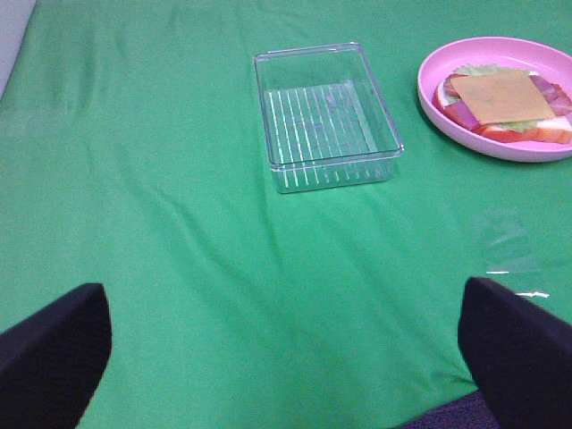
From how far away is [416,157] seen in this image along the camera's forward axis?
484 millimetres

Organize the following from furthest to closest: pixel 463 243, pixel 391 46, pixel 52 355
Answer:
1. pixel 391 46
2. pixel 463 243
3. pixel 52 355

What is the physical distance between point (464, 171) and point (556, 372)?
1.360 feet

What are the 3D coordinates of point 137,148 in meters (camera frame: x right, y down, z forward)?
(-0.168, -0.053, 0.507)

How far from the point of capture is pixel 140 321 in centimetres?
37.6

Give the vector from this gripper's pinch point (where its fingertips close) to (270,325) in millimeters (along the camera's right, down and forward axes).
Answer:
(-11, 78, 248)

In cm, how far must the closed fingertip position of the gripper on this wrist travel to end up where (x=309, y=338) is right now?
25.5

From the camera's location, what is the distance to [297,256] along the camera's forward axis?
410 millimetres

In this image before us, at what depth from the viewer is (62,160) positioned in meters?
0.499

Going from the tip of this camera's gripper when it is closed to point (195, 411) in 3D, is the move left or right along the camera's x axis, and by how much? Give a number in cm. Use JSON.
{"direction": "left", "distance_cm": 6.6}

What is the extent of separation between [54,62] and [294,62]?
34.0 centimetres

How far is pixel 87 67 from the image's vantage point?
2.002ft

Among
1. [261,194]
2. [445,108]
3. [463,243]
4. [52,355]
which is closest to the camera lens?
[52,355]

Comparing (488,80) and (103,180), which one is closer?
(103,180)

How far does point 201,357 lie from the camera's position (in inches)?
13.95

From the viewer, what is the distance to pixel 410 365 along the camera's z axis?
0.344 m

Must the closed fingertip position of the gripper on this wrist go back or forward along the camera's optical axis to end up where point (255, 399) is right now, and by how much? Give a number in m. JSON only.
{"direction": "forward", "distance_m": 0.213}

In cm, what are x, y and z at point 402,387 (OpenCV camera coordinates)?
(8.9, 14.5, 33.4)

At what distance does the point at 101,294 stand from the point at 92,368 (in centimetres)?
1.8

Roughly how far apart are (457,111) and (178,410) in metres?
0.403

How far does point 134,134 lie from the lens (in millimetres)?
523

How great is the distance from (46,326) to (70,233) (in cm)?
37.9

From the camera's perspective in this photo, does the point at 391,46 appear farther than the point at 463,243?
Yes

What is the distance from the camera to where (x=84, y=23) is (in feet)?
2.238

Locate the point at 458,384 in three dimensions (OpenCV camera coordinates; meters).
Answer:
(0.131, 0.143, 0.334)

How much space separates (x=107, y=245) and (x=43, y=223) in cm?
7.6

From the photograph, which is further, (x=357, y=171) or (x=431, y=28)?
(x=431, y=28)
